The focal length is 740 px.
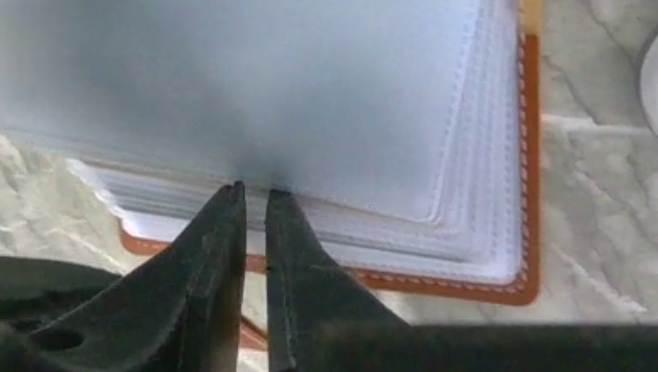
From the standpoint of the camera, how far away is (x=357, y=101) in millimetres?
130

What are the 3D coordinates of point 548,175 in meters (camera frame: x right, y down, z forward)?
(0.043, -0.002, 0.148)

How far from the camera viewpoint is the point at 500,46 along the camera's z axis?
129mm

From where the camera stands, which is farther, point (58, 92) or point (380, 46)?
point (58, 92)

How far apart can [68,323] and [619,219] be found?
10.8cm

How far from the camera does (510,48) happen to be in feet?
0.44

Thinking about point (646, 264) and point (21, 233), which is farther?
point (21, 233)

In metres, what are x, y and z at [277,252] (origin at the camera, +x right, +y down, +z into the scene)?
(-0.007, 0.009, 0.106)

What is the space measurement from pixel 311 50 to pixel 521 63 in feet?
0.13

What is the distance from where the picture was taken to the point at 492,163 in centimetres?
13.6

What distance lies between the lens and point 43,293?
0.12 m

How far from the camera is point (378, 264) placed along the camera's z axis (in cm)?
15.3

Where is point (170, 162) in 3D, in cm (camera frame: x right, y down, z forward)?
(-3.2, -0.5, 14.6)

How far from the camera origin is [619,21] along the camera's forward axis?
0.13 metres

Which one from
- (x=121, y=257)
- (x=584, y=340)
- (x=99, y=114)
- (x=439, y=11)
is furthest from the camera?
(x=121, y=257)

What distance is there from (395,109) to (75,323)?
68 mm

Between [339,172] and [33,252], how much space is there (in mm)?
123

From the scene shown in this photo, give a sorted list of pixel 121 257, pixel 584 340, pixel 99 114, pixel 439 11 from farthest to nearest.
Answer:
pixel 121 257 → pixel 99 114 → pixel 439 11 → pixel 584 340

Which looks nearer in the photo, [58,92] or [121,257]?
[58,92]

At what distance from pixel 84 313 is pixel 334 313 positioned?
0.092 ft

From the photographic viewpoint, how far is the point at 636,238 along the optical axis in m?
0.15

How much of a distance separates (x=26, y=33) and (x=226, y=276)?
0.244 feet

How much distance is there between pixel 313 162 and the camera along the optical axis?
0.14 metres
